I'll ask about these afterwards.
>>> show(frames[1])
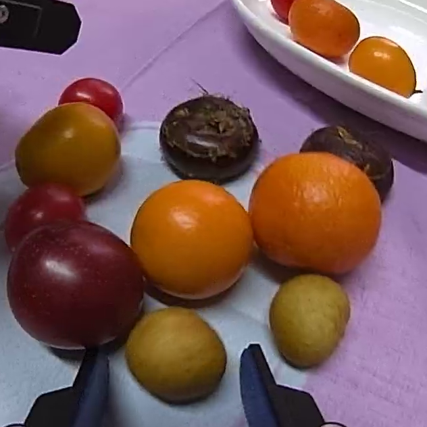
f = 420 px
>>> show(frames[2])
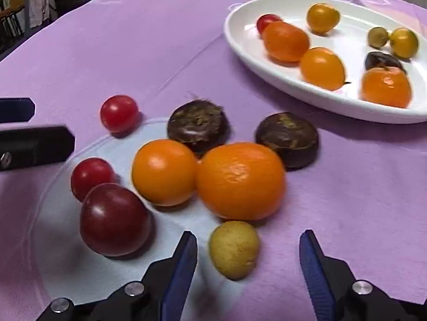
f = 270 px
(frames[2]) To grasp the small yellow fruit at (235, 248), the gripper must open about 1.0 inches.
